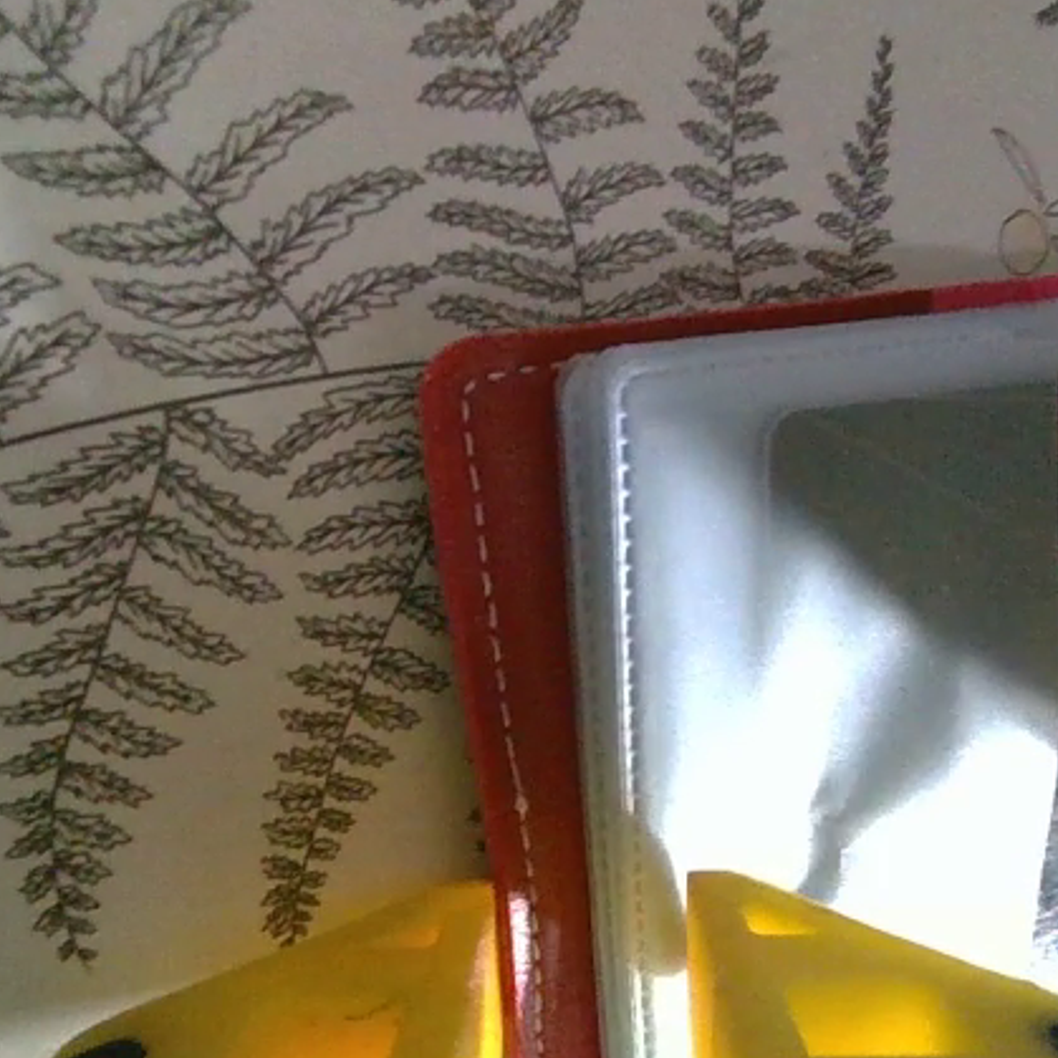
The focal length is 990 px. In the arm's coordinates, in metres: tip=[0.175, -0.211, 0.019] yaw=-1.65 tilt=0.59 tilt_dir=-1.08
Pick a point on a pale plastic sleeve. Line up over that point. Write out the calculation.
Pale plastic sleeve: pixel (869, 794)
Where the gripper would land: (567, 905)
Error right in the image ≈ 0.037 m
Error up in the image ≈ 0.006 m
Image right, in the arm's axes = (cos(yaw), sin(yaw)) = (cos(-1.65), sin(-1.65)) = (-0.079, -0.997)
Image up, in the arm's axes = (-sin(yaw), cos(yaw)) = (0.997, -0.079)
Move = error right · image right + error up · image up = 0.037 · (-0.079, -0.997) + 0.006 · (0.997, -0.079) = (0.003, -0.037) m
Goal = tip + move = (0.175, -0.211) + (0.003, -0.037) = (0.178, -0.248) m
Length of the move = √(0.003² + (-0.037)²) = 0.037 m
Lined up to begin with (within 0.02 m)? 0.037 ≥ 0.02, so no
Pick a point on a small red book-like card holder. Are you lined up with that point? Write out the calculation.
Small red book-like card holder: pixel (486, 592)
Where the gripper would land: (567, 905)
Error right in the image ≈ -0.008 m
Error up in the image ≈ 0.033 m
Image right, in the arm's axes = (cos(yaw), sin(yaw)) = (cos(-1.65), sin(-1.65)) = (-0.079, -0.997)
Image up, in the arm's axes = (-sin(yaw), cos(yaw)) = (0.997, -0.079)
Move = error right · image right + error up · image up = -0.008 · (-0.079, -0.997) + 0.033 · (0.997, -0.079) = (0.034, 0.005) m
Goal = tip + move = (0.175, -0.211) + (0.034, 0.005) = (0.209, -0.206) m
Length of the move = √(0.034² + 0.005²) = 0.034 m
Lined up (within 0.02 m)? 0.034 ≥ 0.02, so no
